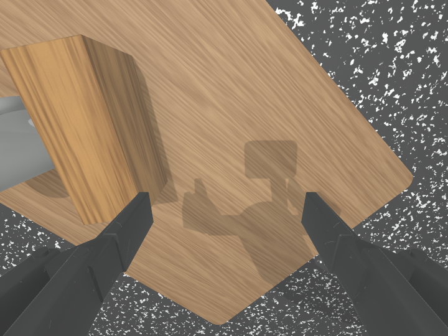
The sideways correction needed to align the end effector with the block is 4 in to the left.
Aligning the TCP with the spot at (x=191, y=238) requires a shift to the left.
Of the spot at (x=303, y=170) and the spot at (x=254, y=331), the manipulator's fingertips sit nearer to the spot at (x=303, y=170).
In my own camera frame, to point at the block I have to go up.
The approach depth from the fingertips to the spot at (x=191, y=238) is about 4 in.
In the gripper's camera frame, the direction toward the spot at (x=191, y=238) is down.
